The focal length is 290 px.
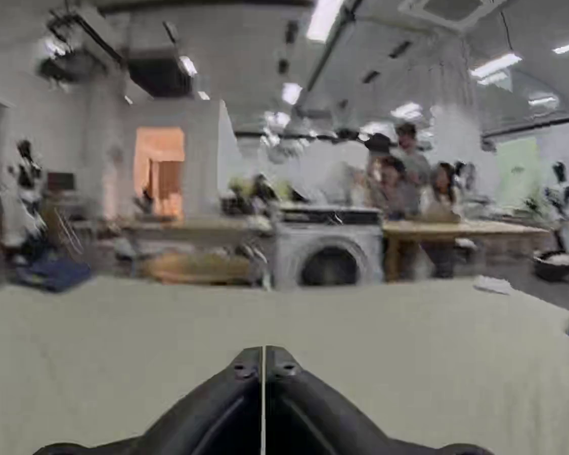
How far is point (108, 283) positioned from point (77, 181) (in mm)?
5569

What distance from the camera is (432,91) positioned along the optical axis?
6.19 metres

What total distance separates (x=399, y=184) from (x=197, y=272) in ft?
6.03

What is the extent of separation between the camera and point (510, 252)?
12.504 feet

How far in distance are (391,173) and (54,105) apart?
591.8cm

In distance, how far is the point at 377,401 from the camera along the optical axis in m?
0.41

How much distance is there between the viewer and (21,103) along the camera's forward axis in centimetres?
314.3

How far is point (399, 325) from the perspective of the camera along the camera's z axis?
71.7 centimetres

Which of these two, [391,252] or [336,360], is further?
[391,252]

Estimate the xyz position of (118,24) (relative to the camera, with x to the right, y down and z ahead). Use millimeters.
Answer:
(-3449, -4382, 4433)

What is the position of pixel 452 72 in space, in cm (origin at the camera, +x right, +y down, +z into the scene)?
(420.3, -374.8, 567.2)

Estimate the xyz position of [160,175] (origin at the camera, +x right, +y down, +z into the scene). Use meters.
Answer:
(-2.831, -1.194, 6.128)

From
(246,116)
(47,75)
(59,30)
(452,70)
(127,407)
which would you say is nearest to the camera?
(127,407)

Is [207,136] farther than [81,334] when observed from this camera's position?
Yes

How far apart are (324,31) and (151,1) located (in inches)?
102.51

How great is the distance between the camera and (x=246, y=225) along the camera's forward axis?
1.57 metres

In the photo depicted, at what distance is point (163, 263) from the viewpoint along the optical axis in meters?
1.79

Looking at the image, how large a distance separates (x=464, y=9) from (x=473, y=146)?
13.915 feet

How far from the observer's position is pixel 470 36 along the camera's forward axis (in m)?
5.17

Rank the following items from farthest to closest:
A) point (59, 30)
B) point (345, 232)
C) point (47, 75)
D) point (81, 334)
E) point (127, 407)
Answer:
1. point (47, 75)
2. point (59, 30)
3. point (345, 232)
4. point (81, 334)
5. point (127, 407)

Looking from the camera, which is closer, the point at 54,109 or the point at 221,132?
the point at 54,109

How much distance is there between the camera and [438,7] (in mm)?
2472

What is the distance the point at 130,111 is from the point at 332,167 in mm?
5732
